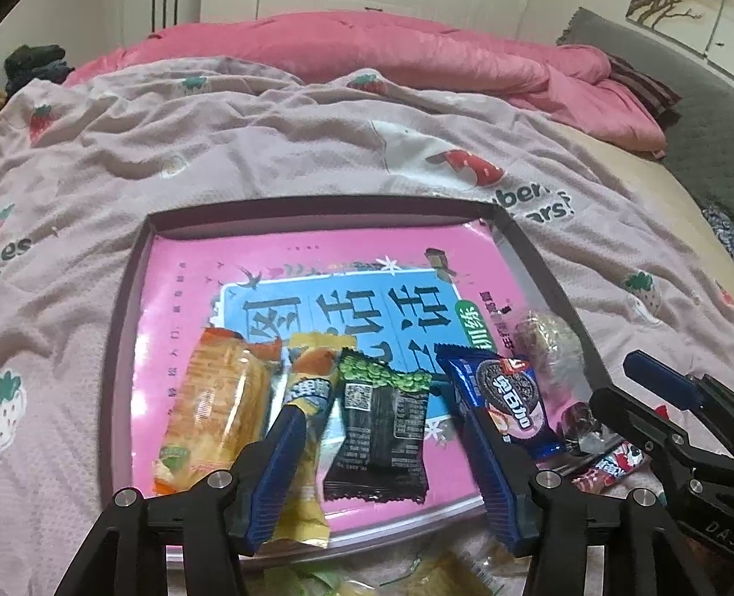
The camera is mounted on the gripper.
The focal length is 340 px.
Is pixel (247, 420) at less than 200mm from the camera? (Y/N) Y
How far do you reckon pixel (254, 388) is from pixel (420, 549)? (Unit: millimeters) roughly 117mm
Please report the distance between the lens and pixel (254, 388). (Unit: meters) roughly 0.155m
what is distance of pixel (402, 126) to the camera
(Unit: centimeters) roughly 35.3cm
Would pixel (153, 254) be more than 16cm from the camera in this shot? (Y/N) Y
